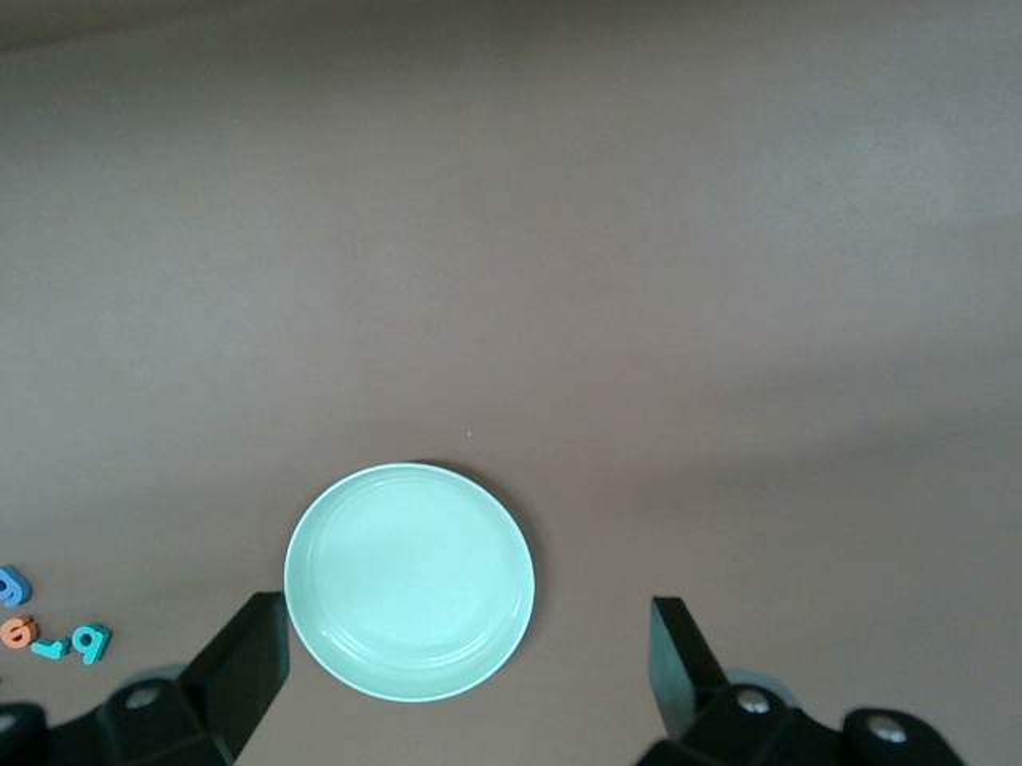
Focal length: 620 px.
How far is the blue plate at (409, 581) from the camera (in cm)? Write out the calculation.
Actual size ≈ 19.8 cm
Edges: (321, 495), (495, 669)
Size in the image = sqrt((495 - 321)^2 + (669 - 495)^2) = 246 px
Depth = focal length * actual size / size in the image = 620 * 19.8 / 246 = 49.9 cm
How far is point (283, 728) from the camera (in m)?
0.534
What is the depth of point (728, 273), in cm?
47.5
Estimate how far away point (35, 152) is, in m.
0.483
